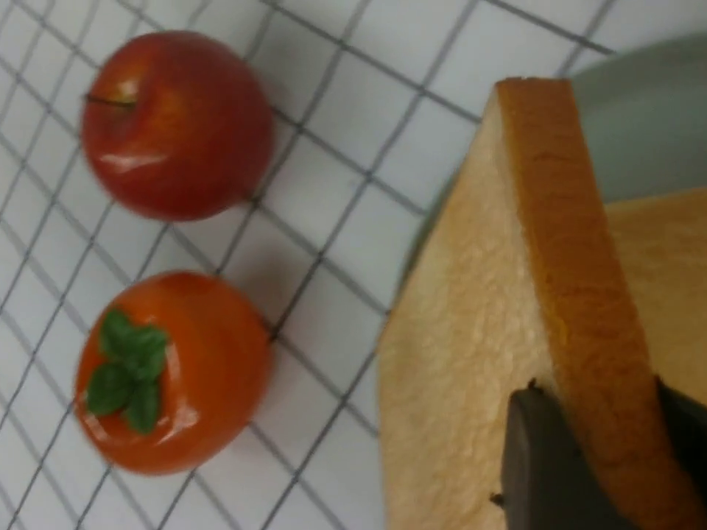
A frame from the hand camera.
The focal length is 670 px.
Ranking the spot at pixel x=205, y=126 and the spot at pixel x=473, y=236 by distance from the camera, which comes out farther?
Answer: the spot at pixel x=205, y=126
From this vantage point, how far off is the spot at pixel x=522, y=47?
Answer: about 0.26 m
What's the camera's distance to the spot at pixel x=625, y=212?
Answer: about 0.21 m
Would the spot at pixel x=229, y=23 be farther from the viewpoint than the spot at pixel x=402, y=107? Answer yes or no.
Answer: yes
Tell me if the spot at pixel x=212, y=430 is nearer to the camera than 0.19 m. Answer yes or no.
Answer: no
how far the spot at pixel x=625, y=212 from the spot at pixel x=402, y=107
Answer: about 0.11 m
